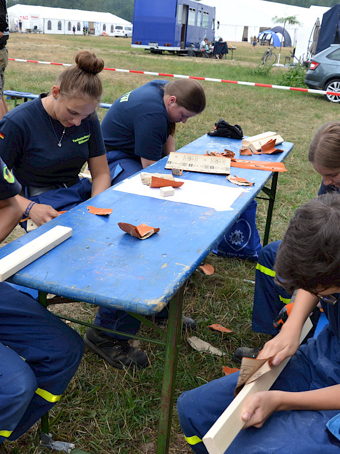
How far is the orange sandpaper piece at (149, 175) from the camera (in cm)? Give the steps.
Edges: (140, 178), (174, 180)
Real size: about 19.7 cm
Size in pixels = sqrt((174 - 140)^2 + (180 - 178)^2) = 34 px
Focal length: about 470 px
Depth = focal length * real size / size in pixels = 470 * 19.7 / 34 = 272.3 cm
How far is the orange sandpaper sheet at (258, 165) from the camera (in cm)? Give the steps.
Edges: (230, 163), (285, 167)
Real size: about 37.5 cm
Size in pixels = sqrt((285 - 230)^2 + (167 - 163)^2) = 55 px
Depth = focal length * real size / size in pixels = 470 * 37.5 / 55 = 320.5 cm
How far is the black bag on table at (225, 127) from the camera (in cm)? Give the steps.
Edges: (207, 133), (242, 137)
Real size: about 30.5 cm
Size in pixels = sqrt((242 - 207)^2 + (137 - 133)^2) = 35 px
Depth = focal length * real size / size in pixels = 470 * 30.5 / 35 = 409.6 cm
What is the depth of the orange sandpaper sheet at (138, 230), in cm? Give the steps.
Edges: (119, 222), (155, 233)
Real size: about 16.0 cm
Size in pixels = sqrt((155 - 119)^2 + (233 - 222)^2) = 38 px
Depth = focal length * real size / size in pixels = 470 * 16.0 / 38 = 197.9 cm
